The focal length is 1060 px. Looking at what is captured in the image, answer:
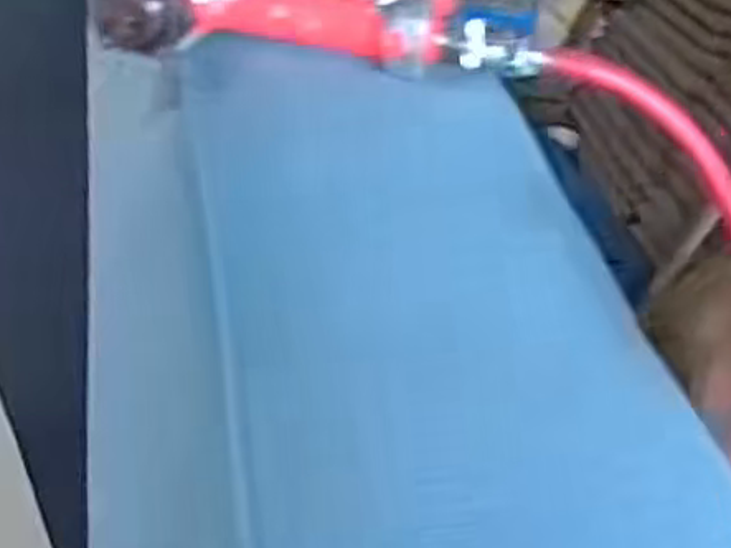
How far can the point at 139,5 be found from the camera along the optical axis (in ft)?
1.756

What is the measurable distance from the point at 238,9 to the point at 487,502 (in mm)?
316

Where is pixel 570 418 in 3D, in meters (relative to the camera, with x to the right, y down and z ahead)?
(0.067, 0.048, 0.347)

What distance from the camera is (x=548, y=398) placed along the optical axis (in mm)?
353

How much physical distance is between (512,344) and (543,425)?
0.123 ft

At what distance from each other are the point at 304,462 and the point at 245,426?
1.07 inches

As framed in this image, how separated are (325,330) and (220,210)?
0.329 ft

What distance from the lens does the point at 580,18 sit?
103.05 inches

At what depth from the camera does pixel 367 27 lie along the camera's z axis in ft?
1.777

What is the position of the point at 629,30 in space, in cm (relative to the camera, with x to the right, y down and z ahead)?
(63.7, -58.1, 261.4)

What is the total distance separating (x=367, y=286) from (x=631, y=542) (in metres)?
0.141

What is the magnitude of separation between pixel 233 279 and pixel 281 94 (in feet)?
0.461

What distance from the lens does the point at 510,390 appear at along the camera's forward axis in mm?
356

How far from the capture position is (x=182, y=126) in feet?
1.714

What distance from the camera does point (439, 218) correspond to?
429 millimetres

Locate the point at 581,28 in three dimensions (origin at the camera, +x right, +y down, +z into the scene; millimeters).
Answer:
(527, -591, 2639)

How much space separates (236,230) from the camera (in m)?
0.445

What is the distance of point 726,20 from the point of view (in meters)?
2.384
